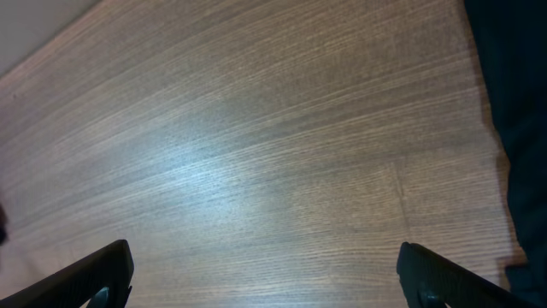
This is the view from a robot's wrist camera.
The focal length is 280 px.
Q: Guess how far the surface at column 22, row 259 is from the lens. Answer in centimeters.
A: About 44.2 centimeters
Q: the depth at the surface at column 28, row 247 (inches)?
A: About 17.1 inches
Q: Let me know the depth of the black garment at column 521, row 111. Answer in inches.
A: About 7.7 inches
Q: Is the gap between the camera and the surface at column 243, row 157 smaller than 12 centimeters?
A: No
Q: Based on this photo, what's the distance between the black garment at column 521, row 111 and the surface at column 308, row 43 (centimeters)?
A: About 17.1 centimeters
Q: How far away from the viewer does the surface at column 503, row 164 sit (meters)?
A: About 0.203 meters
